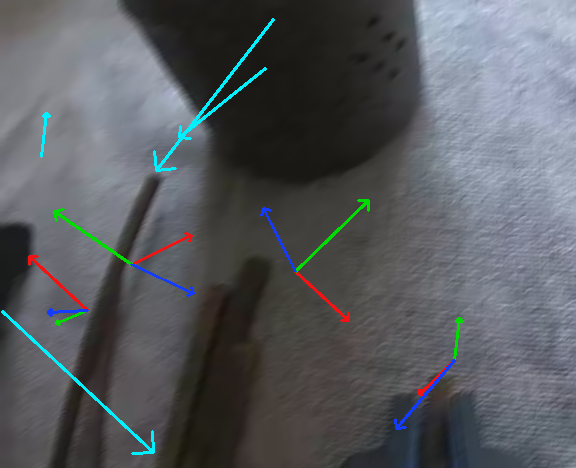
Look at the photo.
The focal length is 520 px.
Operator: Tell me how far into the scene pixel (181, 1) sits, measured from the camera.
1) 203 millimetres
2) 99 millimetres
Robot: 2
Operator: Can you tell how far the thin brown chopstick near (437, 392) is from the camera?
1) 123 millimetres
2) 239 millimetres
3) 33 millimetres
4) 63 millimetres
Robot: 1
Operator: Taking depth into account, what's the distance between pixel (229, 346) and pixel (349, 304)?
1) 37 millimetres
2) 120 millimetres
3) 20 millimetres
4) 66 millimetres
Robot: 1
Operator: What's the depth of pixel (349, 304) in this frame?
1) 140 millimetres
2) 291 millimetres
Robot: 1
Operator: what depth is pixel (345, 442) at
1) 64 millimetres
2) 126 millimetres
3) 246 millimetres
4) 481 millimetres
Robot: 2
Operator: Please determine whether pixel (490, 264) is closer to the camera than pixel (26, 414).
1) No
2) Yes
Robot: 2
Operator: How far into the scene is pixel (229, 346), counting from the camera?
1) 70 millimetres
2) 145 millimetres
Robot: 2
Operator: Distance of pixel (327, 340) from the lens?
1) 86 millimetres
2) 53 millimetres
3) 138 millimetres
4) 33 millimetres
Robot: 3
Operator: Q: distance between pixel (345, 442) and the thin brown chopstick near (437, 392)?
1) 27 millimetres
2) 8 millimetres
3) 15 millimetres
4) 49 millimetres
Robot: 1
